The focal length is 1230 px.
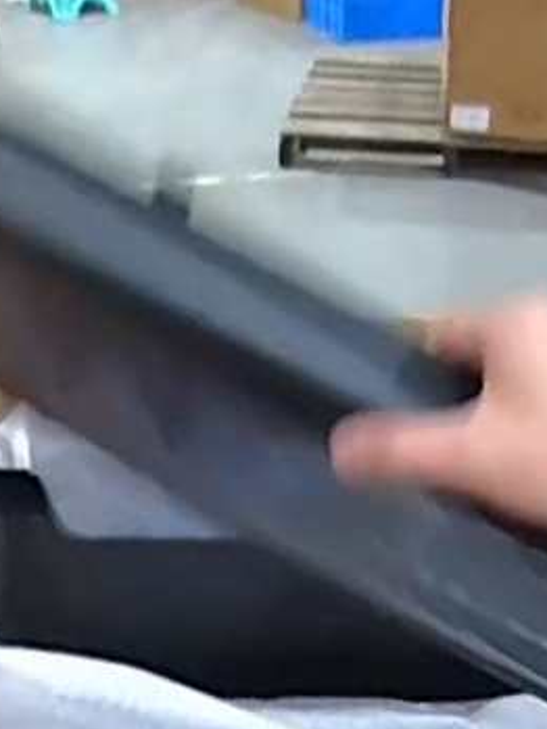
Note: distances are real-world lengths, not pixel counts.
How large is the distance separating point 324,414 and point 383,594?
10.7 centimetres

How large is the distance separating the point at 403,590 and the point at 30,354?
0.598 feet

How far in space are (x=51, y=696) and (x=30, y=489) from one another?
240mm

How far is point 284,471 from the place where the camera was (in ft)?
1.615

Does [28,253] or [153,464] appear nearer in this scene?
[28,253]

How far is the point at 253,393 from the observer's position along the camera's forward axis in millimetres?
465

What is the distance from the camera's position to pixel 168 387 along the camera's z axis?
48.5 centimetres

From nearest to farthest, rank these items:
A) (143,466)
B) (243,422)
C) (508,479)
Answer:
(508,479)
(243,422)
(143,466)

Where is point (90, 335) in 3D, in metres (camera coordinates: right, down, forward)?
(-0.070, -0.011, 0.481)

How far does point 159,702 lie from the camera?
635 mm

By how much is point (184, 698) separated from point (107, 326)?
0.831 ft

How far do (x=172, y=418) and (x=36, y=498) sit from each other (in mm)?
379

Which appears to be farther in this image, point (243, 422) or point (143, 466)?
point (143, 466)

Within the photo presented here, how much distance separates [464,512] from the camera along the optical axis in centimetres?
45.0

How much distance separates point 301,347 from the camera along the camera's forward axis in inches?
17.64

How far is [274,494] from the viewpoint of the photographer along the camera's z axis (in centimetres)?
50.6

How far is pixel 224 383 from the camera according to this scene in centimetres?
46.9

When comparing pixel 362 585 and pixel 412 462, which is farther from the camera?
pixel 362 585

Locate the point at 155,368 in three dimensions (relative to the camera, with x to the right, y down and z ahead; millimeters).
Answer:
(-45, 2, 479)

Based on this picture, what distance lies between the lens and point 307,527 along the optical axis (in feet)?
1.679

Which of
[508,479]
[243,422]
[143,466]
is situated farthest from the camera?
[143,466]

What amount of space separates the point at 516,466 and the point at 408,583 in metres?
0.108

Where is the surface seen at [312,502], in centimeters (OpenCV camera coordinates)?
(1.6, 5.6, 49.9)
